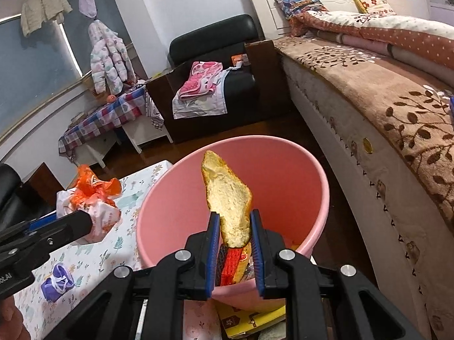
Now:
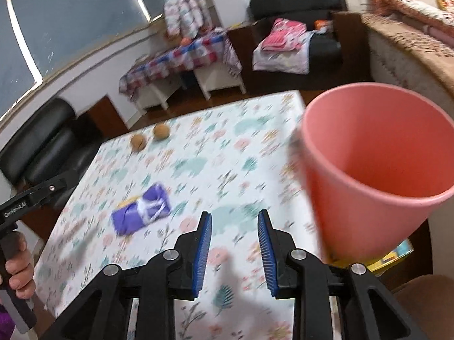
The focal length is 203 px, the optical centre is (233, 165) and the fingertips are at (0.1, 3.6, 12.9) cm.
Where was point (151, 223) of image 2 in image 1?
[64, 293]
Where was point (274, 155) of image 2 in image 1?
[134, 234]
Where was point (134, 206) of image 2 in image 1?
[49, 280]
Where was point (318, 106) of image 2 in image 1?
[159, 188]
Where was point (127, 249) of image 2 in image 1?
[54, 313]
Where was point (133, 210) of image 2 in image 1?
[49, 284]
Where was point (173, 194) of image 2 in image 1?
[75, 270]
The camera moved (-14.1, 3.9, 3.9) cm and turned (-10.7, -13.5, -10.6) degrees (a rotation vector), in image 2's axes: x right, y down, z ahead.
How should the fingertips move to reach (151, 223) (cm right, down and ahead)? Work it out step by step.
Match in image 1: (64, 293)
Lens distortion: too large to triangulate
Depth ≈ 24.3 cm
Right of the camera ≈ -10.8 cm
Down from the camera ≈ 7.7 cm
From the fingertips = (right, down, depth) − fingertips = (-10.8, 7.7, 24.3) − (0.1, 3.6, 12.9) = (-10.9, 4.1, 11.4) cm
If I closed now, would that point be between the fingertips? no
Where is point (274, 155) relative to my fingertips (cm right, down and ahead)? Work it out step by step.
Match in image 1: (134, 234)
Lens distortion: too large to triangulate
Depth ≈ 25.6 cm
Right of the camera = (x − centre x) × depth ÷ focal length = (274 − 233) × 25.6 ÷ 203 = 5.2 cm
Down from the camera = (y − centre y) × depth ÷ focal length = (155 − 165) × 25.6 ÷ 203 = -1.3 cm
From the fingertips = (right, down, depth) − fingertips = (5.2, -1.3, 25.6) − (0.1, 3.6, 12.9) = (5.1, -4.9, 12.7) cm
If I closed now, would that point be between the fingertips? no
